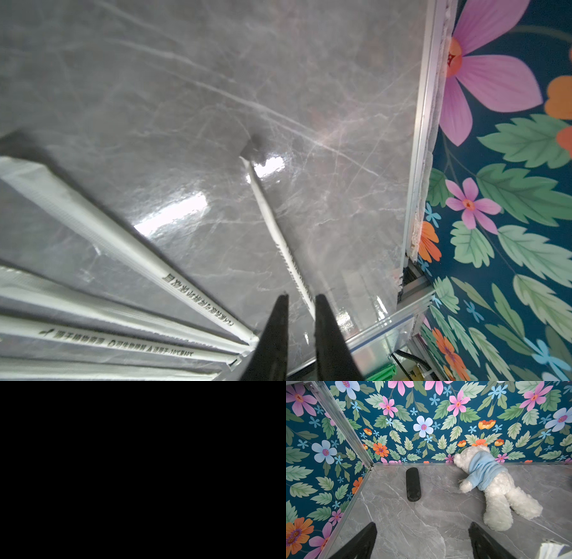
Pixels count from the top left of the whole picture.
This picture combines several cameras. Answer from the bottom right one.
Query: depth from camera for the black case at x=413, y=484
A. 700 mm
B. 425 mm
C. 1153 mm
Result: B. 425 mm
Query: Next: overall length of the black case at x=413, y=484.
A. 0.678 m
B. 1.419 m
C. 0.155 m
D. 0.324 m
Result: C. 0.155 m
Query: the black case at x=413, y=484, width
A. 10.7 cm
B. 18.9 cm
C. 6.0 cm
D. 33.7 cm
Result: C. 6.0 cm
